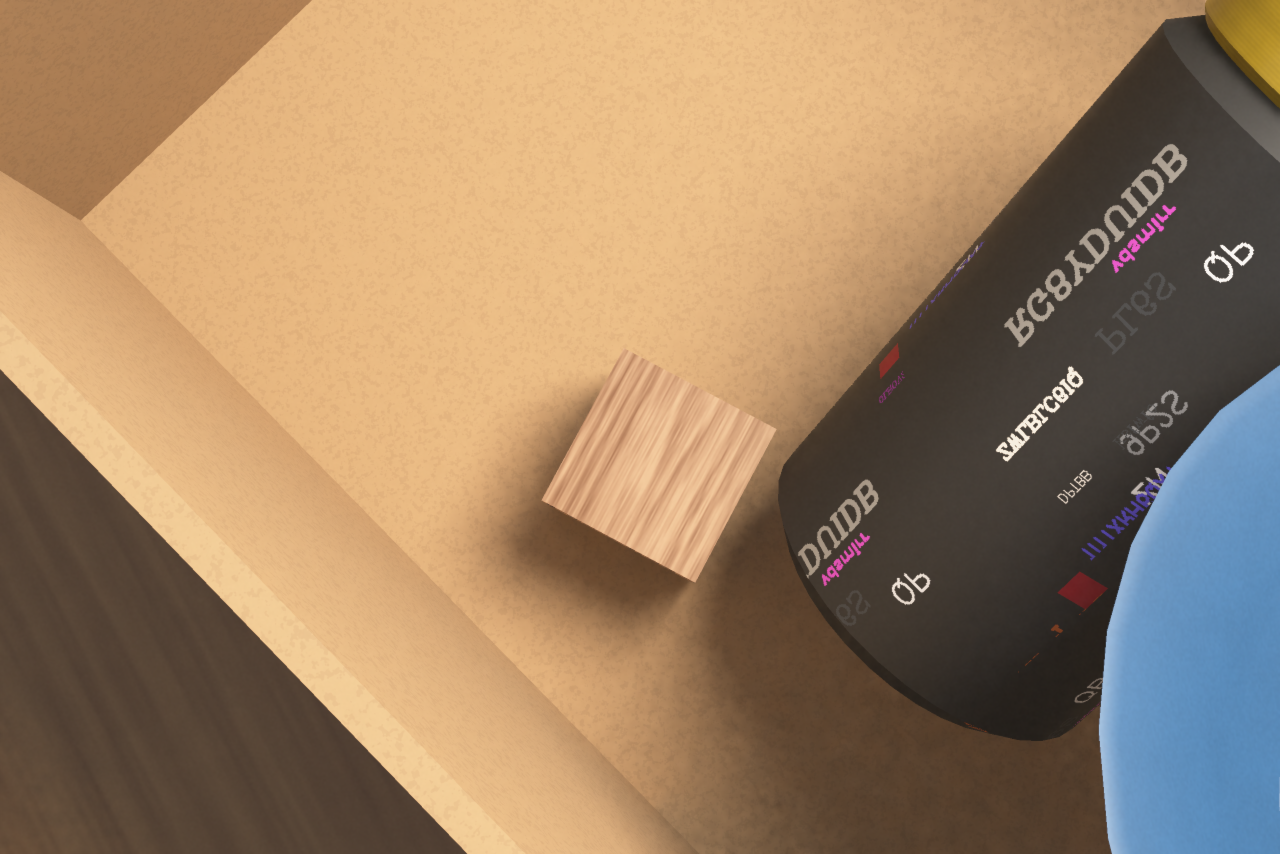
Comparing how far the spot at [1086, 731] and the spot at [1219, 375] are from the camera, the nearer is the spot at [1219, 375].
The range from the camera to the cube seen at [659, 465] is 35 cm.
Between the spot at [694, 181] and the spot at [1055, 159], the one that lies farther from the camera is the spot at [694, 181].
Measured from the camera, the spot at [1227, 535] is 24 cm away.
